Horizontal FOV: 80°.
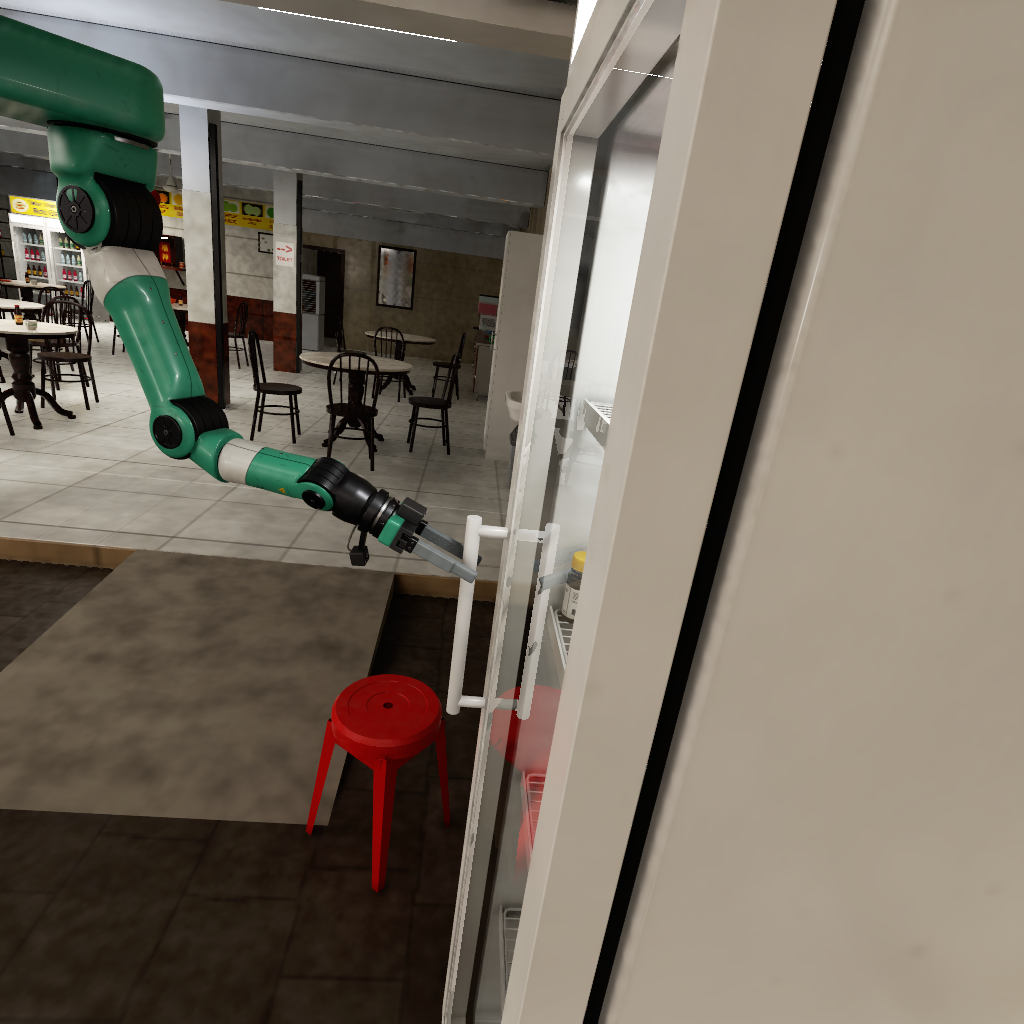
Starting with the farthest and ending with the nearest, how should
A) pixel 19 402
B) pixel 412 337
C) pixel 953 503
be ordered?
pixel 412 337
pixel 19 402
pixel 953 503

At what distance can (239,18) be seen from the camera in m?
3.998

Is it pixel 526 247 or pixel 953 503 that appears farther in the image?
pixel 526 247

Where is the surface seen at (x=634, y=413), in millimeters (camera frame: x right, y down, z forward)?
(57, -46, 283)

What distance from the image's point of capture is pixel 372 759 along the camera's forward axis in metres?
1.574

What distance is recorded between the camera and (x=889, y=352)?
276mm

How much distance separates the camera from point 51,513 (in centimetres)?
335.6

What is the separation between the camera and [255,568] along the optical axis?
10.057 ft

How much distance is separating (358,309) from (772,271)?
43.294 ft

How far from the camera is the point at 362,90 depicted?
4.651 m

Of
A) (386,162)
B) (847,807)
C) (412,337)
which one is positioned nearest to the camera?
(847,807)

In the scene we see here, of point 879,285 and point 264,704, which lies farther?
point 264,704

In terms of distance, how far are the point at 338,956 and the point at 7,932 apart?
0.778m

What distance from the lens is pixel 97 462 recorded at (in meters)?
4.225

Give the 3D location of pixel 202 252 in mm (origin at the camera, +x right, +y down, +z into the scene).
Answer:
(-2900, -2431, 5686)

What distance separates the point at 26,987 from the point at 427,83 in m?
5.478

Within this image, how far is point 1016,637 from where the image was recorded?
1.091 feet

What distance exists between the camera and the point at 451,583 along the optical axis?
3.233 meters

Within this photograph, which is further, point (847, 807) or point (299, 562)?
point (299, 562)

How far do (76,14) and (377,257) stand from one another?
26.062 ft

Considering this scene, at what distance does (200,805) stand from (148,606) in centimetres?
116.9

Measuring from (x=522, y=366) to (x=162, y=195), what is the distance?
32.618 feet

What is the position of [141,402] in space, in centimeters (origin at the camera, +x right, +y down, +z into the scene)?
(-367.8, -108.7, 602.5)
